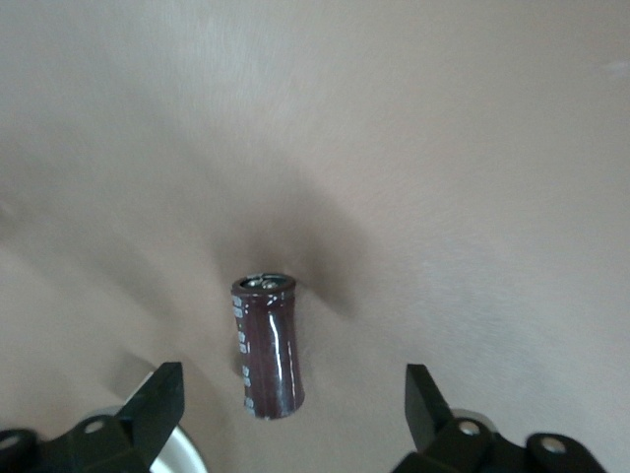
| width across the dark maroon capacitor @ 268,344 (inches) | 1.0 |
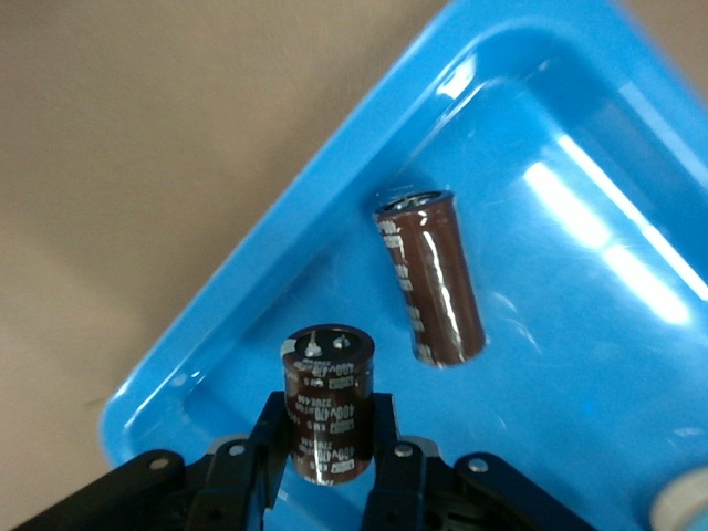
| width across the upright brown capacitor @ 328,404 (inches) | 1.1 |
